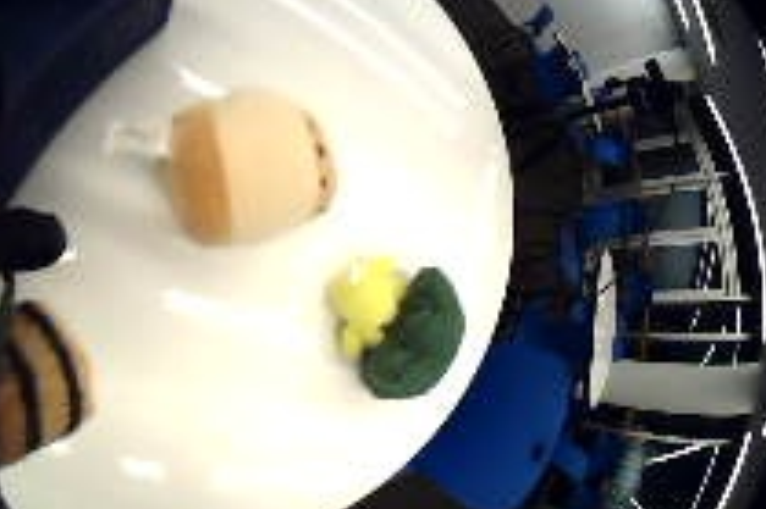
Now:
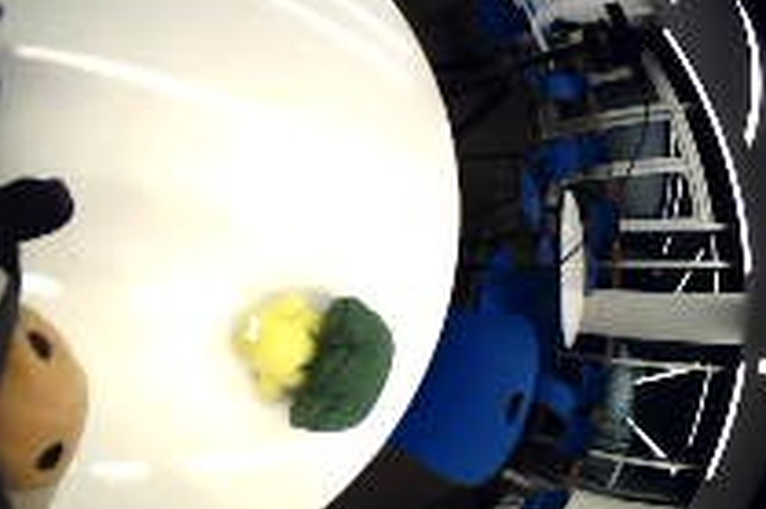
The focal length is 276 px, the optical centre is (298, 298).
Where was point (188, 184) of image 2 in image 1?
[331, 148]
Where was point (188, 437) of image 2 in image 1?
[277, 366]
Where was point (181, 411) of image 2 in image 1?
[279, 337]
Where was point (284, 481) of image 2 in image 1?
[343, 444]
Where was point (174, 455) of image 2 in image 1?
[258, 382]
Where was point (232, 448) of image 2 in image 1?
[311, 391]
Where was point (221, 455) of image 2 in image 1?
[299, 396]
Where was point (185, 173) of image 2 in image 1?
[330, 140]
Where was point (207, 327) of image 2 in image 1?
[321, 264]
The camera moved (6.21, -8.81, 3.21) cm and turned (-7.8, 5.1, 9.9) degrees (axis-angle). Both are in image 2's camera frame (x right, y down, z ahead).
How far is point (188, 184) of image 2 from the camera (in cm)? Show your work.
Match in image 1: (331, 148)
Lens distortion: too large to triangulate
Estimated depth ≈ 18.1 cm
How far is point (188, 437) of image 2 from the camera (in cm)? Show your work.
Match in image 1: (277, 366)
Lens distortion: too large to triangulate
Estimated depth ≈ 21.2 cm
